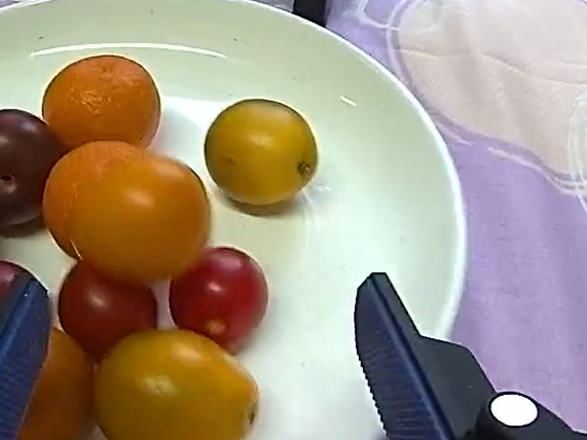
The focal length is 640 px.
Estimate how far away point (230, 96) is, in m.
0.272
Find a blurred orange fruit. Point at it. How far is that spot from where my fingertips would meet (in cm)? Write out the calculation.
Where the fingertips would meet: at (208, 300), depth: about 12.9 cm
Blurred orange fruit: at (140, 213), depth: about 15.8 cm
Ahead = object depth - fingertip depth = 15.8 - 12.9 = 2.9 cm
Right of the fingertips: about -1.7 cm
Down from the fingertips: about -1.4 cm
Distance = sqrt(ahead^2 + right^2 + down^2) = sqrt(2.9^2 + (-1.7)^2 + (-1.4)^2) = 3.6 cm
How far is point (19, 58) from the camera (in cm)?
29.3
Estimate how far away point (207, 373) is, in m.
0.144
